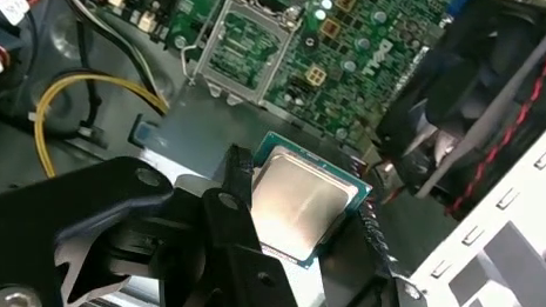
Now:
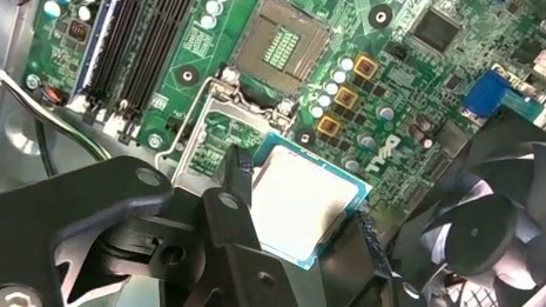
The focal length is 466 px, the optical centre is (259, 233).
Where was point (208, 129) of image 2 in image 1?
[226, 32]
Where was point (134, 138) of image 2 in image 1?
[162, 39]
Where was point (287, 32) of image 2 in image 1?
out of view
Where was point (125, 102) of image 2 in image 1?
[156, 4]
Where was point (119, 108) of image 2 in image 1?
[151, 8]
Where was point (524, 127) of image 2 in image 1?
[490, 4]
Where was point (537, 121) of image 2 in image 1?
hidden
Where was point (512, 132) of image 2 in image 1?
[481, 11]
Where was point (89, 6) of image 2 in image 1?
out of view
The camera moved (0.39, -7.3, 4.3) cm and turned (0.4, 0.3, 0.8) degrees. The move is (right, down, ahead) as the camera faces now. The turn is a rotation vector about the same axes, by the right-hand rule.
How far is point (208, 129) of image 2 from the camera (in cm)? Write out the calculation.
Match in image 1: (226, 32)
Lens distortion: small
Corrected for the turn = (226, 32) rotated by (-0.4, -0.3, -0.8) degrees = (221, 36)
Parallax in y = 36 - 129 = -93 px
Pixels from centre = 36 - 233 = -197 px
Depth = (focal length · move down - pixels from centre · move ahead) / parallax = (466 · (-7.3) - (-197) · 4.3) / (-93) = (-3401.8 - (-847.1)) / (-93) = -2554.7 / (-93) = 27.5 cm
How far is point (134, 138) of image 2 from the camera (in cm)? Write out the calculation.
Match in image 1: (162, 39)
Lens distortion: small
Corrected for the turn = (162, 39) rotated by (-0.4, -0.3, -0.8) degrees = (157, 44)
Parallax in y = 44 - 138 = -94 px
Pixels from centre = 44 - 233 = -189 px
Depth = (focal length · move down - pixels from centre · move ahead) / parallax = (466 · (-7.3) - (-189) · 4.3) / (-94) = (-3401.8 - (-812.7)) / (-94) = -2589.1 / (-94) = 27.5 cm
